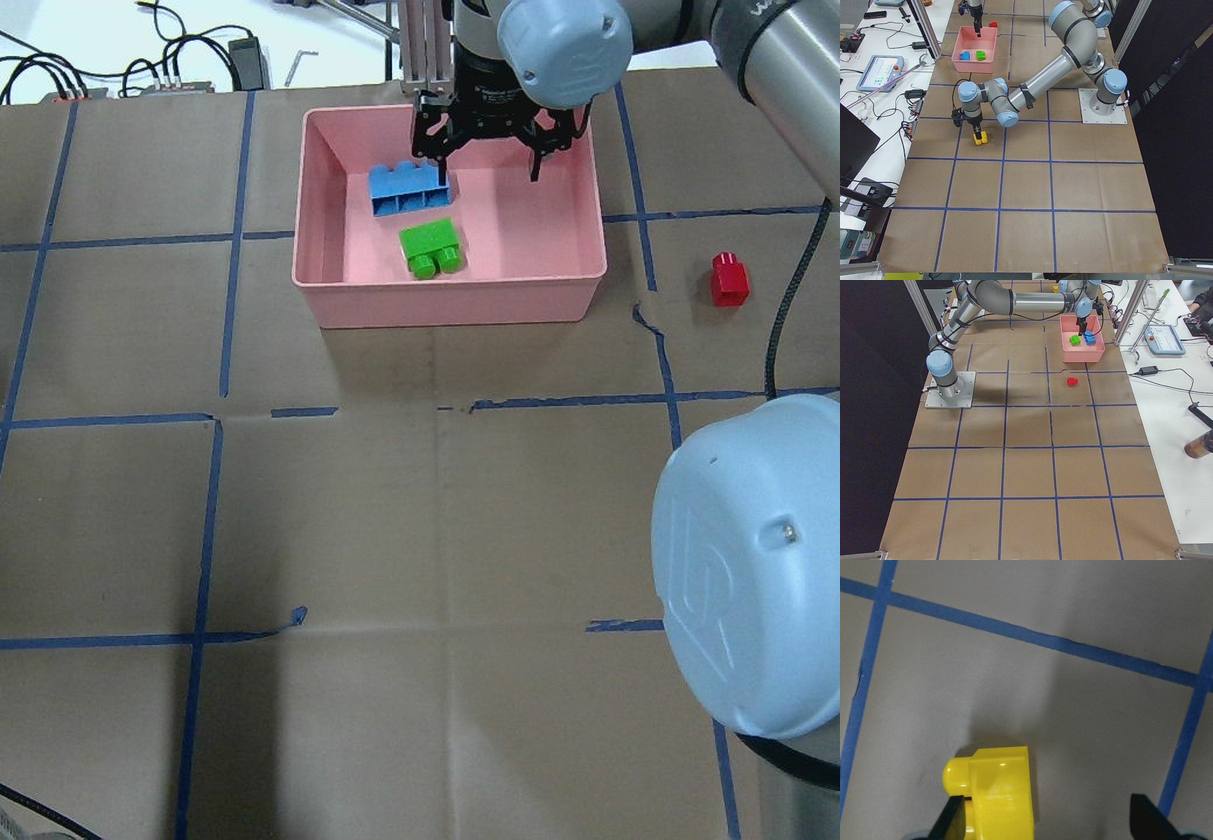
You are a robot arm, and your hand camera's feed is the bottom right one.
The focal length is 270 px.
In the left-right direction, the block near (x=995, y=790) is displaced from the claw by 3.3 cm left.
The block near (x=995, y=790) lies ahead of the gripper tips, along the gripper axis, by 0.6 cm.
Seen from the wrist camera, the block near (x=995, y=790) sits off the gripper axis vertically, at 0.2 cm up.
